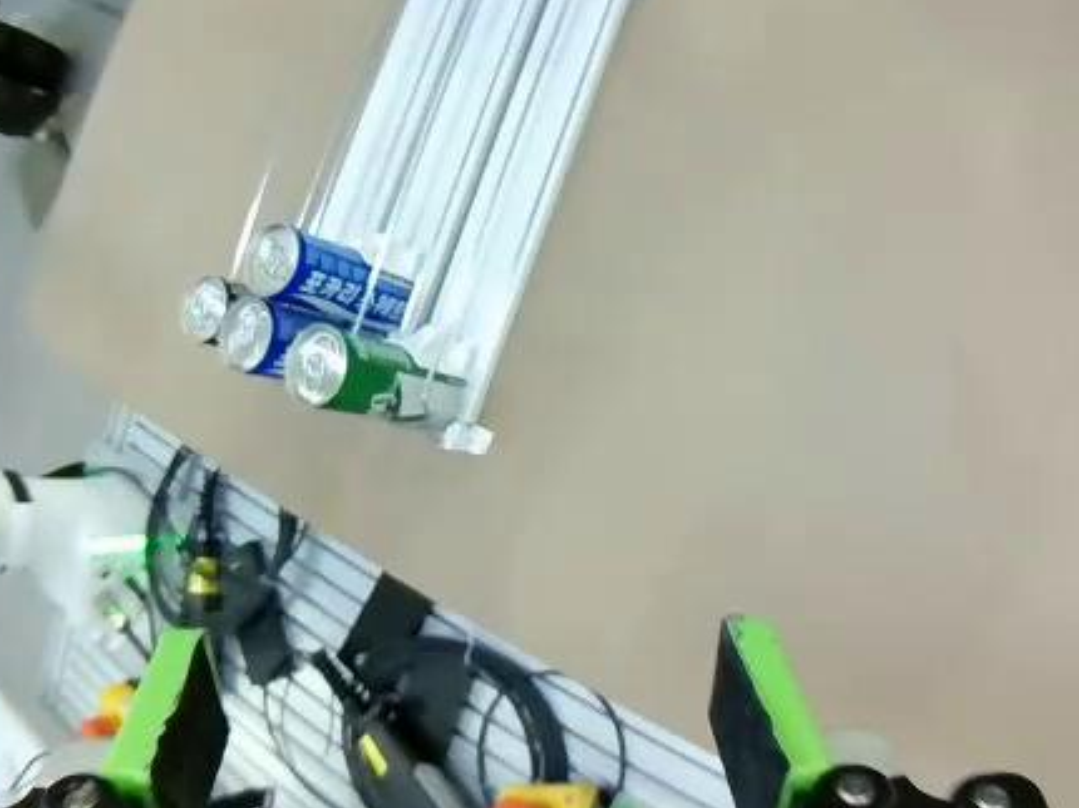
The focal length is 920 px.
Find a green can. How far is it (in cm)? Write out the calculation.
Position in the image: (337, 370)
Edge pixels: (366, 412), (385, 342)
Size in pixels = √((385 - 366)² + (412 - 342)²) = 73 px
Physical size ≈ 4.6 cm
Distance = focal length × physical size / size in pixels = 920 × 4.6 / 73 = 58.0 cm
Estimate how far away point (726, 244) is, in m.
0.574
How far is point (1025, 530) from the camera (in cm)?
44.7
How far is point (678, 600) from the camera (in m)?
0.554
